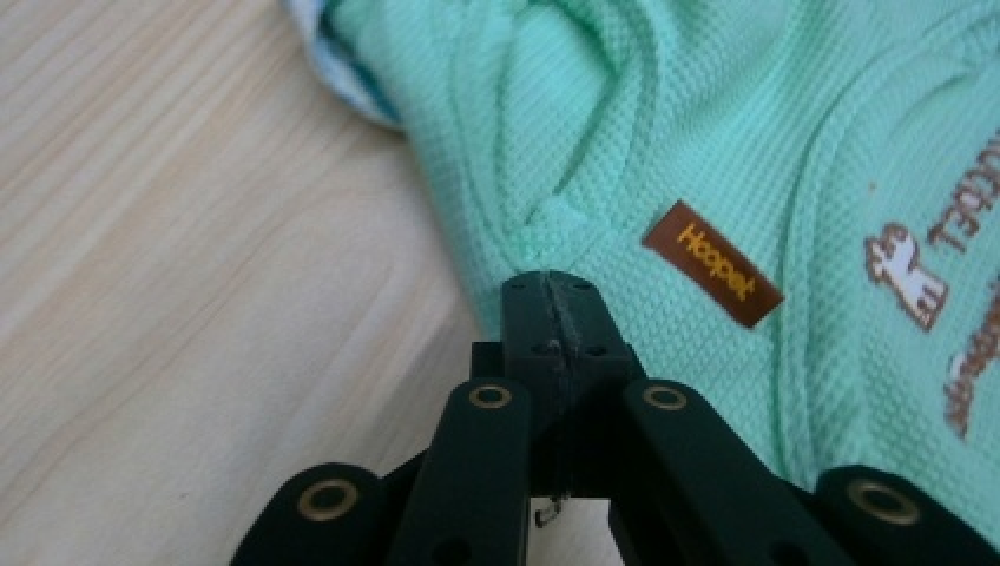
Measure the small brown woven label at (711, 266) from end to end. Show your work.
Actual size ≈ 2.8 cm
Edges: (661, 220), (764, 314)
Size in the image = √((764 − 661)² + (314 − 220)²) = 139 px
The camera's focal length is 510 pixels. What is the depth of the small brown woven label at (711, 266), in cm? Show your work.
Depth = focal length × actual size ÷ size in the image = 510 × 2.8 ÷ 139 = 10.3 cm
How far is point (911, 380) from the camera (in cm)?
9.8
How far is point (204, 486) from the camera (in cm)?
10.3
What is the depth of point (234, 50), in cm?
13.3
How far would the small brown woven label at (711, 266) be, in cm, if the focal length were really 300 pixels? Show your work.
Depth = focal length × actual size ÷ size in the image = 300 × 2.8 ÷ 139 = 6.0 cm
